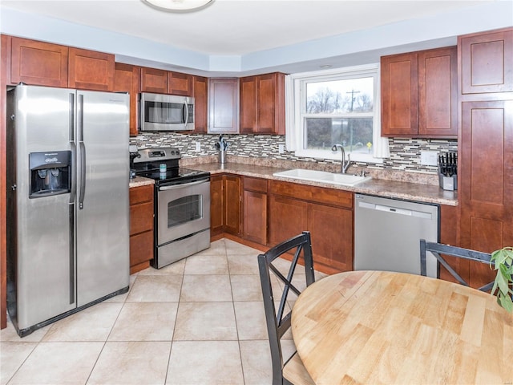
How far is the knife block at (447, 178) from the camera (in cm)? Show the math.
Opposite edges: (449, 165), (449, 190)
Real size ≈ 21.3 cm
Size in the image = 190 − 165 = 25 px
Focal length ≈ 350 px
Depth = focal length × real size / size in the image = 350 × 21.3 / 25 = 298.2 cm
